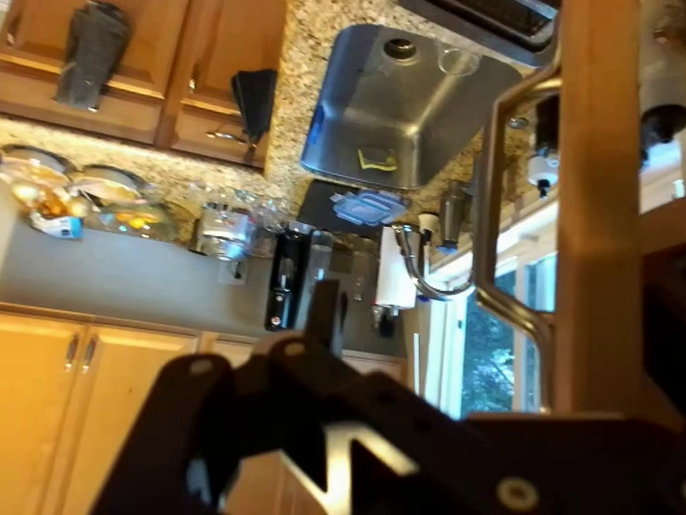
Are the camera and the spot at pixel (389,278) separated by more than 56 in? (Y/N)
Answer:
Y
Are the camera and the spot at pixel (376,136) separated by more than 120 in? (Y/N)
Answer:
N
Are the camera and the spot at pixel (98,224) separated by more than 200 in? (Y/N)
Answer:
N
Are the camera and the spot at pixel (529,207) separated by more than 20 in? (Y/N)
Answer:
Y
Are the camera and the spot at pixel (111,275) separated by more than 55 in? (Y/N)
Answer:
Y
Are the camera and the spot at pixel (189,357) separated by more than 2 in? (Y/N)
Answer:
Y
